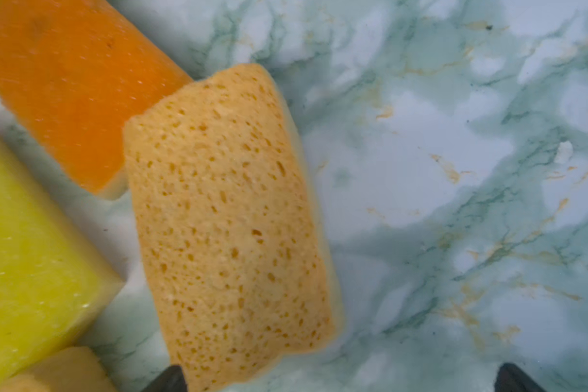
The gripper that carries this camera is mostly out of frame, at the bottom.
**Question:** Based on the hand-eye camera, up or down to aim at the tan sponge at x=226, y=224?
**Answer:** up

**Question:** Tool tip moves 3 inches along its heading. Still short of the tan sponge at x=226, y=224 afterwards?
**Answer:** no

**Question:** Do we move right or left to line up with the tan sponge at x=226, y=224?
**Answer:** left

